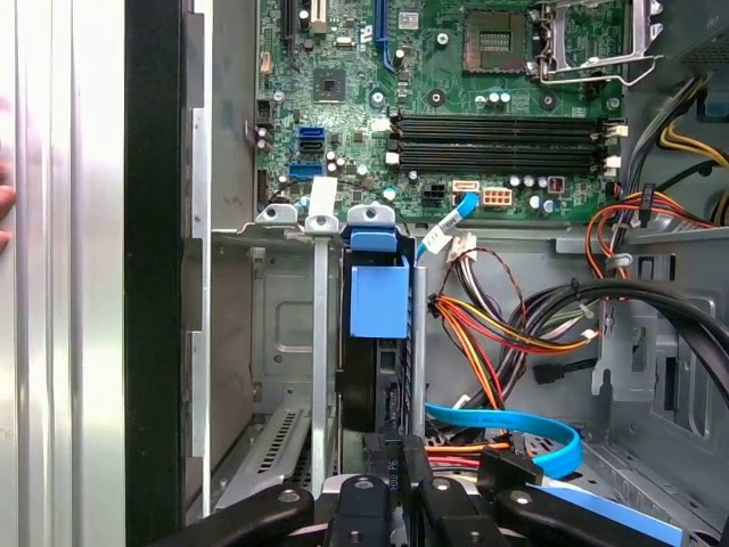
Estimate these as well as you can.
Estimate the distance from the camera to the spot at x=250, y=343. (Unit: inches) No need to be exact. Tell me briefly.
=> Approximately 12 inches.
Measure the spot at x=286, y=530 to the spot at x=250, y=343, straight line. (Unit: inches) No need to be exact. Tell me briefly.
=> About 8 inches.
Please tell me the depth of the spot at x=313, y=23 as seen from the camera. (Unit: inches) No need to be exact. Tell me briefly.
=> Somewhere near 11 inches.
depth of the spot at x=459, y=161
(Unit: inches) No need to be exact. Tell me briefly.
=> Maybe 12 inches.
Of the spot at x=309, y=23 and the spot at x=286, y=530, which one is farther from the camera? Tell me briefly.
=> Farther: the spot at x=309, y=23
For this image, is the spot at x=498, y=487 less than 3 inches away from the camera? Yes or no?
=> No
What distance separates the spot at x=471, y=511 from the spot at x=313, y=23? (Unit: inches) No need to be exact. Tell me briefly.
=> Roughly 12 inches.
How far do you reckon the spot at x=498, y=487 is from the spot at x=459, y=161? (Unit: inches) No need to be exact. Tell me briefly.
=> Straight line: 9 inches.
